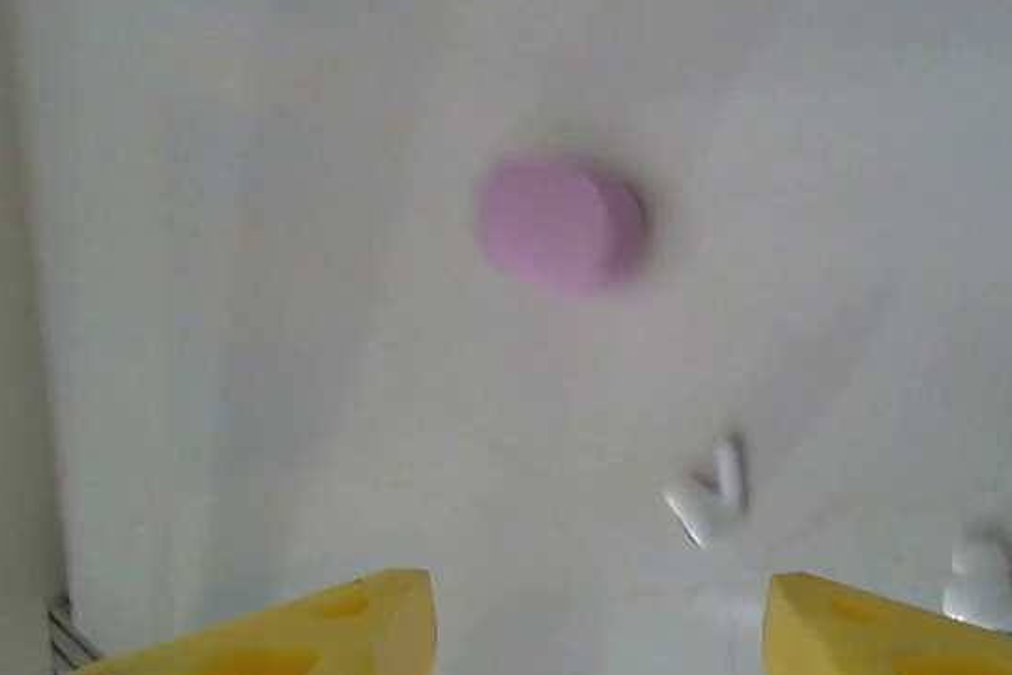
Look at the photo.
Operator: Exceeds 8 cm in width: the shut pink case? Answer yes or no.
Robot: no
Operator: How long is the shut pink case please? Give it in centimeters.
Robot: 6.1 cm
